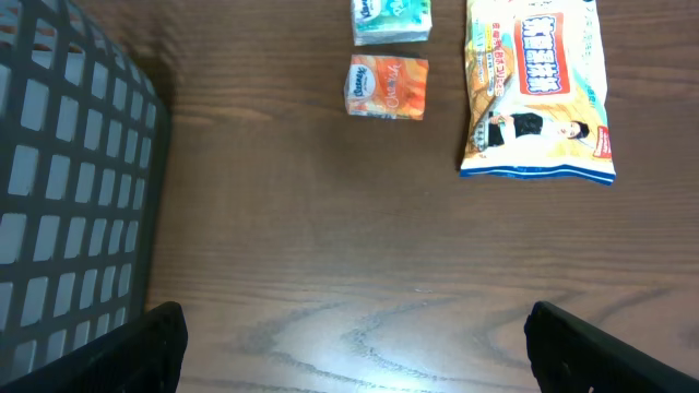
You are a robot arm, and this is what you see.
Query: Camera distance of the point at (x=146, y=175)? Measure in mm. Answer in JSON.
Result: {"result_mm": 310}
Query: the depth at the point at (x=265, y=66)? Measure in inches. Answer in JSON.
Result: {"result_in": 14.3}
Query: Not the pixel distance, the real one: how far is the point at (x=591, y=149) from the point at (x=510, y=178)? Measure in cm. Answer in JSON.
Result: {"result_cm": 6.9}
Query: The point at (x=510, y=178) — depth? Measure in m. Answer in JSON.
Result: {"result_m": 0.339}
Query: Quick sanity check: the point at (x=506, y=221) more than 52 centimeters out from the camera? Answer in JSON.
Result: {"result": false}
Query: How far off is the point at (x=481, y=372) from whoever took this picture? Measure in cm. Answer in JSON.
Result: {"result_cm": 32.0}
